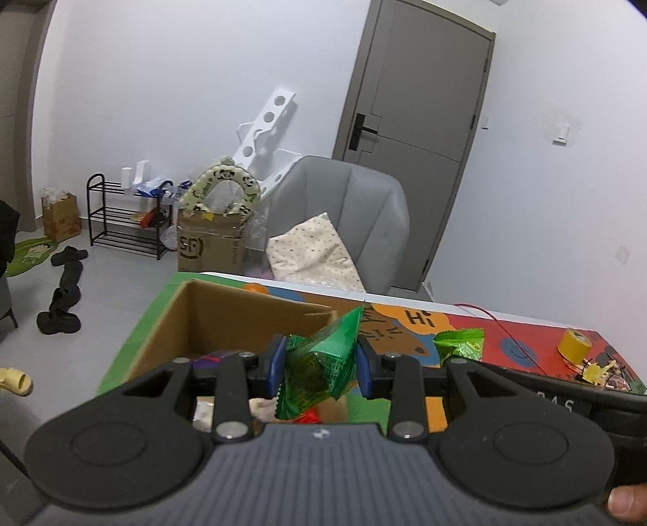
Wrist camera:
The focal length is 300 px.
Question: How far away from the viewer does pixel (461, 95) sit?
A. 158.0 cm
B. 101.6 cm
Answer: A

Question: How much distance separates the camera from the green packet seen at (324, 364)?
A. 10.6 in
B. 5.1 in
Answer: B

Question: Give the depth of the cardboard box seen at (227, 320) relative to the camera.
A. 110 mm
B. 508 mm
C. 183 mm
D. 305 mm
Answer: D

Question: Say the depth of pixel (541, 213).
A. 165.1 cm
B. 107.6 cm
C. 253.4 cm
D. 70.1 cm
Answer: B

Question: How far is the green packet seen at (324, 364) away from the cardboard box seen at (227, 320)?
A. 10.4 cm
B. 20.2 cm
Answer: B

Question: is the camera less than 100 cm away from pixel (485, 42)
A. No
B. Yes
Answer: A

